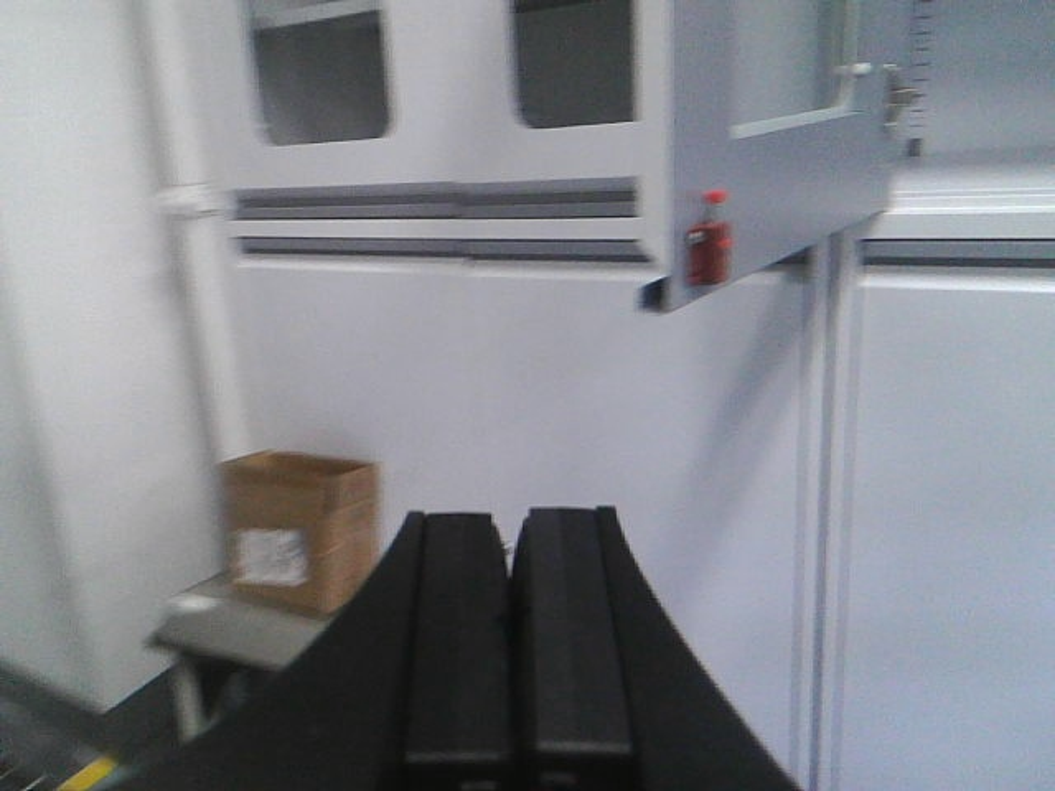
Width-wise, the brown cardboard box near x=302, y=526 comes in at 0.212 metres.
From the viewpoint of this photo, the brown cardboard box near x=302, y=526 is 1.140 metres away.
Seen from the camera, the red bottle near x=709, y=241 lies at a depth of 0.492 metres.
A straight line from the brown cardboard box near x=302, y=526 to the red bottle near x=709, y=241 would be 0.825 metres long.
